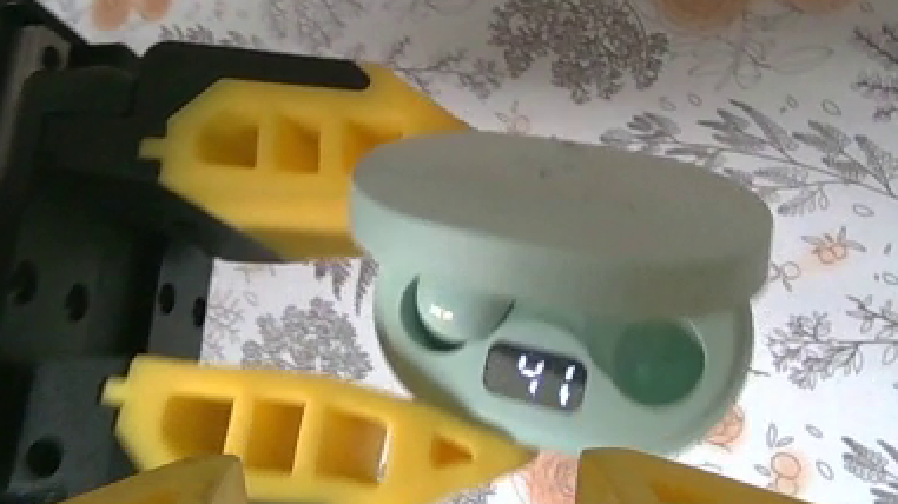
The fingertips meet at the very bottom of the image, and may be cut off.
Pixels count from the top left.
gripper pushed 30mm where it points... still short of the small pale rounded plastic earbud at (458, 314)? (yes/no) yes
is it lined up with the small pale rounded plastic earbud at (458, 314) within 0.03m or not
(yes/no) yes
